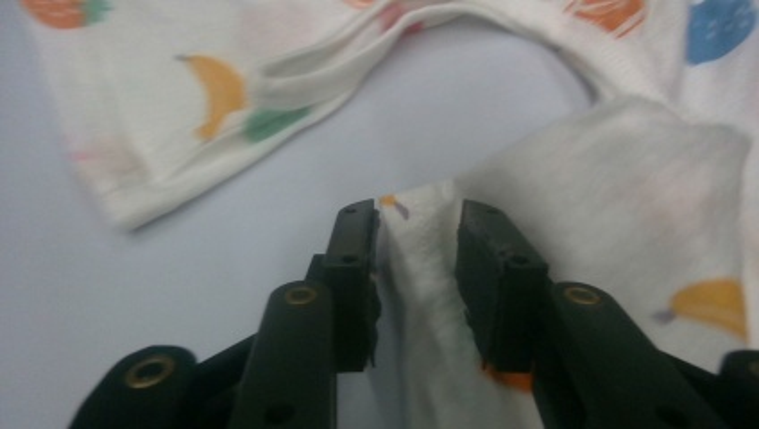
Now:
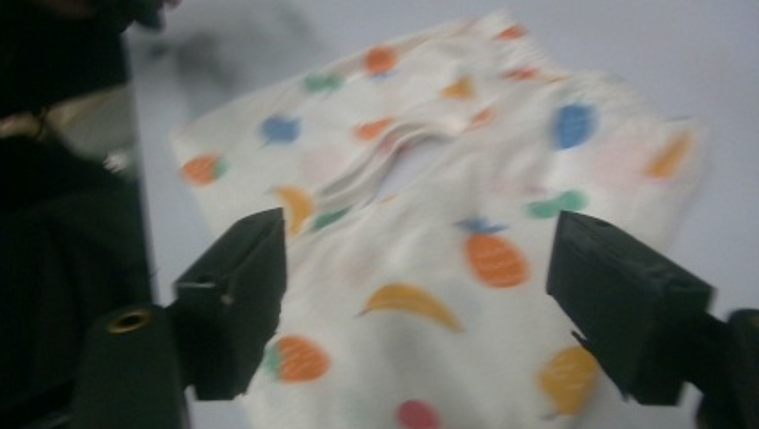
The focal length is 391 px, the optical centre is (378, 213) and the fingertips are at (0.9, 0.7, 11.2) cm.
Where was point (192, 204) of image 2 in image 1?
[36, 56]
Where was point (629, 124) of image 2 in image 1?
out of view
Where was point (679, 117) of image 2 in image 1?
out of view
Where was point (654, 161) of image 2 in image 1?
out of view
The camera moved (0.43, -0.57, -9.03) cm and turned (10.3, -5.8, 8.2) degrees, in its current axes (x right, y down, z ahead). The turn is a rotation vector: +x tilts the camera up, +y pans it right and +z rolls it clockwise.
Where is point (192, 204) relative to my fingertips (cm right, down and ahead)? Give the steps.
Same point in image 1: (36, 56)
Lens distortion: small
Corrected for the turn = (36, 56) rotated by (-10.3, 5.8, -8.2) degrees = (101, 182)
Disparity in x = 101 - 192 = -91 px
Pixels from centre = 101 - 378 = -277 px
Depth = (focal length * move right - pixels from centre * move ahead) / disparity = (391 * 0.43 - (-277) * (-9.03)) / (-91) = (168.13 - 2501.31) / (-91) = -2333.18 / (-91) = 25.6 cm
Right of the camera = (x - centre x) * depth / focal length = (192 - 378) * 25.6 / 391 = -12.2 cm
Down from the camera = (y - centre y) * depth / focal length = (204 - 213) * 25.6 / 391 = -0.6 cm
From the fingertips = (right, down, depth) - fingertips = (-12.2, -0.6, 25.6) - (0.9, 0.7, 11.2) = (-13.1, -1.3, 14.4) cm
Between the fingers? no
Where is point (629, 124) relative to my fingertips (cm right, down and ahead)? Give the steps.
Same point in image 1: out of view, so can't triangulate
Depth ≈ 22.3 cm
Right of the camera ≈ 14.4 cm
Down from the camera ≈ -5.2 cm
From the fingertips = (right, down, depth) - fingertips = (14.4, -5.2, 22.3) - (0.9, 0.7, 11.2) = (13.5, -5.9, 11.1) cm
Between the fingers? no
